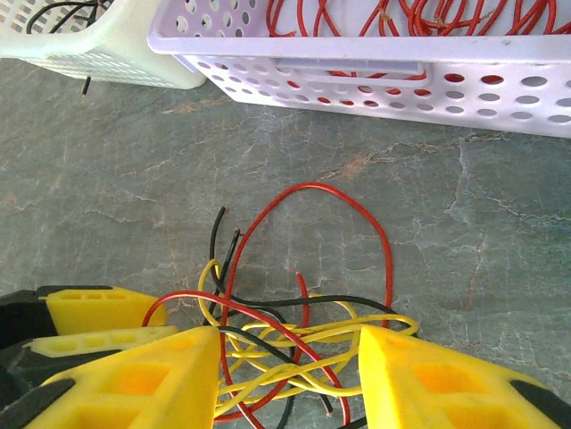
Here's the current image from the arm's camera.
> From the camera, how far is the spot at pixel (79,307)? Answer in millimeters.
Looks like 194 mm.
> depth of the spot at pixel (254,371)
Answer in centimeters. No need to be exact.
I'd estimate 21 cm.
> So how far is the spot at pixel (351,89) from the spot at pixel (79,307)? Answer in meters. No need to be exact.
I get 0.19 m.
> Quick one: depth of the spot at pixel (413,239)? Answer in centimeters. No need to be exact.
19 cm.
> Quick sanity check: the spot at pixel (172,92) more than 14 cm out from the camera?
yes
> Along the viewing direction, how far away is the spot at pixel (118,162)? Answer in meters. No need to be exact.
Estimated at 0.32 m.
